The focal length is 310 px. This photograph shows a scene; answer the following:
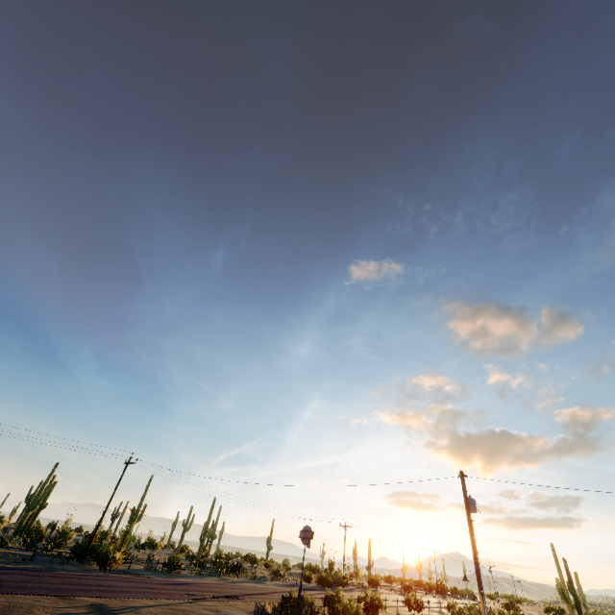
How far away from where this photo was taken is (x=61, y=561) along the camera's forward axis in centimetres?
2327

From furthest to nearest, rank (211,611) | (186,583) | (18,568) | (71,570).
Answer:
(186,583)
(71,570)
(18,568)
(211,611)

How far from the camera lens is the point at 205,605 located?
1816 centimetres

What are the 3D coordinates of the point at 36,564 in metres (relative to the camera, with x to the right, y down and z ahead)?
(-19.09, 18.14, 21.70)

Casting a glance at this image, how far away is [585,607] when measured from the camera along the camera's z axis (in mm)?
64625

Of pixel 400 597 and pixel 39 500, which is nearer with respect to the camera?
pixel 39 500

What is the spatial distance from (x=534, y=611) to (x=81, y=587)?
101 meters

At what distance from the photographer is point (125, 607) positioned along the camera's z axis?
48.2ft

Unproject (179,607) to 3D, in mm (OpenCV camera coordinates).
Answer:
(-6877, 16098, 16484)

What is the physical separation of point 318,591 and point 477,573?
29.4 metres

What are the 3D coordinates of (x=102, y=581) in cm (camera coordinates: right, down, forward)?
(-1290, 1724, 1933)

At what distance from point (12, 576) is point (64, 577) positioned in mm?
3167

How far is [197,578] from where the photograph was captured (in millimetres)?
29562

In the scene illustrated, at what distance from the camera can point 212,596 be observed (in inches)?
819

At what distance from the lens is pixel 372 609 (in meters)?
24.2

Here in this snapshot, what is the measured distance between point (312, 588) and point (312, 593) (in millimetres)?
7752

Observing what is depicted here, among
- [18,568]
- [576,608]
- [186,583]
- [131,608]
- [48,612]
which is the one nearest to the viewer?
[48,612]

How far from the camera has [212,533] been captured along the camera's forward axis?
7800 cm

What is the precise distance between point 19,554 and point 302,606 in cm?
2274

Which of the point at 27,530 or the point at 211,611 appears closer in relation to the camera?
the point at 211,611

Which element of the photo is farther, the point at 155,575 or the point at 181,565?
the point at 181,565

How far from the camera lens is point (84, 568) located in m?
23.6

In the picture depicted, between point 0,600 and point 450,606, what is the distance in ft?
137
